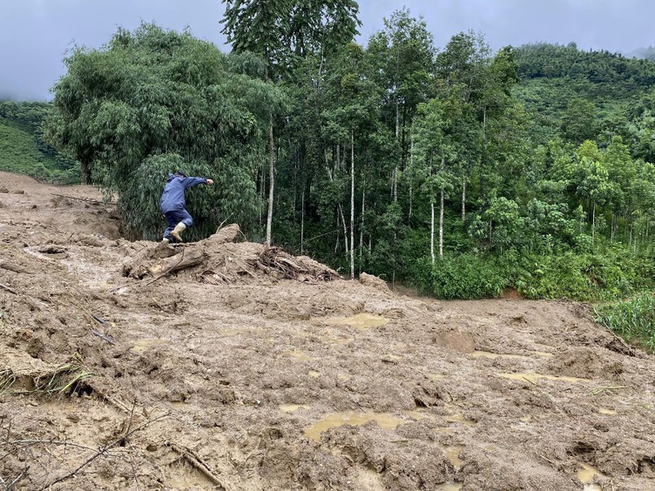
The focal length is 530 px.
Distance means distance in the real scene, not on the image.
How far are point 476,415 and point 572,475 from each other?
3.02 ft

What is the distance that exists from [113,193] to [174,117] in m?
3.96

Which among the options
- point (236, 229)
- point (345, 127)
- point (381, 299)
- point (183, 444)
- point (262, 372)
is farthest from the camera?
point (345, 127)

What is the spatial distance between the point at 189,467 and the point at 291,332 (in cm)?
310

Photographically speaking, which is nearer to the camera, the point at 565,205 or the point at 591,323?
the point at 591,323

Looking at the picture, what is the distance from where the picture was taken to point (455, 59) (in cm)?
1798

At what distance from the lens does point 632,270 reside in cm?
1807

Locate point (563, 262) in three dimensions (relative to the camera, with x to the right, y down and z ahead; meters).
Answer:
(7.74, 0.56, 17.35)

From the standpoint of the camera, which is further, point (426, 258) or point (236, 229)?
point (426, 258)

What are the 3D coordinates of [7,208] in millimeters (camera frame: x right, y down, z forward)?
(-8418, -973, 13698)

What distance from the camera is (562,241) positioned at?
723 inches

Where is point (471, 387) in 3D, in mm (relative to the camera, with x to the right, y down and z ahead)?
(1250, 1236, 4588)

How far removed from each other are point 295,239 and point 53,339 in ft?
53.0

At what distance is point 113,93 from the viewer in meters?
14.1

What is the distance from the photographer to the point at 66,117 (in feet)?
49.6

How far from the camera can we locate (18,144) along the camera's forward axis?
31259 mm

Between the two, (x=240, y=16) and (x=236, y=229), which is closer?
(x=236, y=229)

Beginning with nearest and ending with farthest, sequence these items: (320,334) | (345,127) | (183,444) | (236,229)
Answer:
(183,444) < (320,334) < (236,229) < (345,127)

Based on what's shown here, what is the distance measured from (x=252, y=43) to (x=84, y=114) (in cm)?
718

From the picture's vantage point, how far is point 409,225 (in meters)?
19.6

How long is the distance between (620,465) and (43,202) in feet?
53.4

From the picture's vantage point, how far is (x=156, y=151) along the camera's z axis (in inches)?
558

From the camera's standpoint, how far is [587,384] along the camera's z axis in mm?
4928
